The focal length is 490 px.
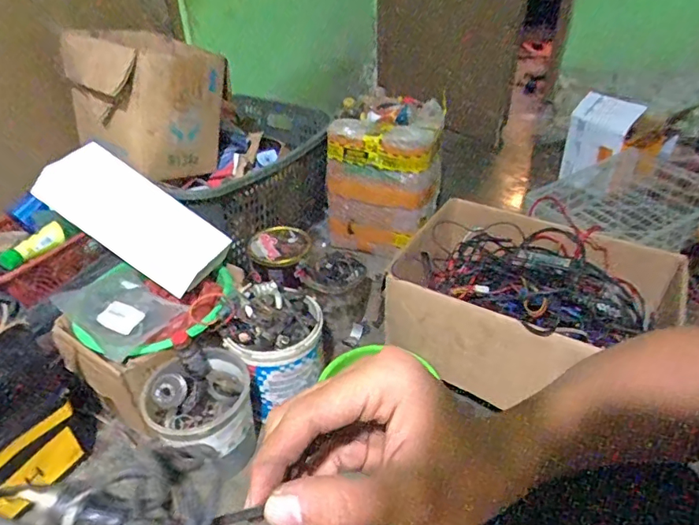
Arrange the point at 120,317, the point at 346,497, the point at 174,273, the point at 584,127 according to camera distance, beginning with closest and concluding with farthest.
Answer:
the point at 346,497 → the point at 120,317 → the point at 174,273 → the point at 584,127

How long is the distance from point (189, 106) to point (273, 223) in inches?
12.76

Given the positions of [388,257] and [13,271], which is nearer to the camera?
[13,271]

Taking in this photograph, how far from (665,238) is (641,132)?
488 millimetres

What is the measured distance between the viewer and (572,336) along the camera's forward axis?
79.8 centimetres

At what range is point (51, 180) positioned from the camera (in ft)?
2.962

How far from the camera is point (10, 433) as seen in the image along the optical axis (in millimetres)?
776

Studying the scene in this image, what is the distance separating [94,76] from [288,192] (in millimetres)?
511

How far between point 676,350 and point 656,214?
119.7 centimetres

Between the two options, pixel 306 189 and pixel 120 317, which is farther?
pixel 306 189

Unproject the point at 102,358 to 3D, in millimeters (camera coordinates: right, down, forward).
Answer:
(-406, 157, 807)

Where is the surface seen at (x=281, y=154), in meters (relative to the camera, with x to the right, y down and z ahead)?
(-0.180, -0.287, 1.305)

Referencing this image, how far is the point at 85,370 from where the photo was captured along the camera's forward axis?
0.856 metres

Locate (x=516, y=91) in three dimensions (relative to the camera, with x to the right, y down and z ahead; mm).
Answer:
(788, -805, 2334)

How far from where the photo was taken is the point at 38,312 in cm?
89.3

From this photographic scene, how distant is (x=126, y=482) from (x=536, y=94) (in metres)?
2.124

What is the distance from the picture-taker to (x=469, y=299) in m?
0.899

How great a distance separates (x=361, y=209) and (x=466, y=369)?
57.1 centimetres

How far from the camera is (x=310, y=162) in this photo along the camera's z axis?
4.180ft

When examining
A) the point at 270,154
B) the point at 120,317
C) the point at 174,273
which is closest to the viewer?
the point at 120,317

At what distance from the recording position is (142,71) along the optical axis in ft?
3.097

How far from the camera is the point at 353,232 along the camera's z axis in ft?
4.479

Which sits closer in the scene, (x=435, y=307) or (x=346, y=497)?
(x=346, y=497)
